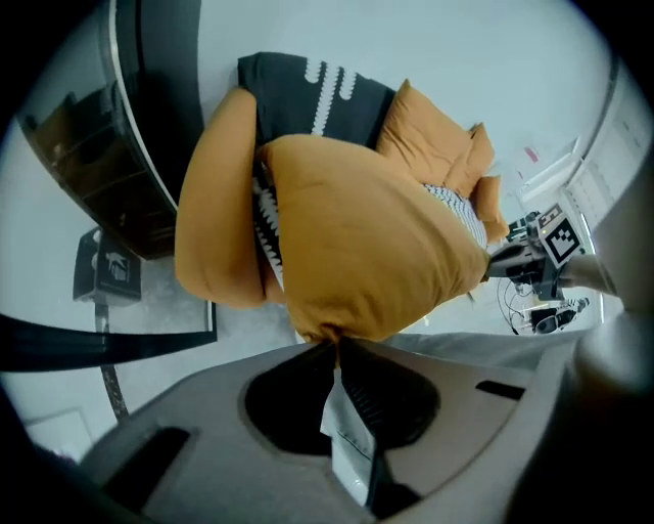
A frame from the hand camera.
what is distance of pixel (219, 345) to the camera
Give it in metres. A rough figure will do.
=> Somewhere near 0.50 metres.
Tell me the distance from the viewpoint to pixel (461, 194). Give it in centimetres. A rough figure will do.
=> Somewhere near 84 centimetres.
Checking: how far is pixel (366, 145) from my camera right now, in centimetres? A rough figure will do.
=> 59 centimetres.
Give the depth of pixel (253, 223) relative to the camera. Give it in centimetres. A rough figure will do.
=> Close to 33 centimetres.
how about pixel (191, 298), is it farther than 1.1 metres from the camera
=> no
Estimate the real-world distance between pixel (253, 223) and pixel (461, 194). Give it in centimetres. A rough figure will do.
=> It's about 127 centimetres.
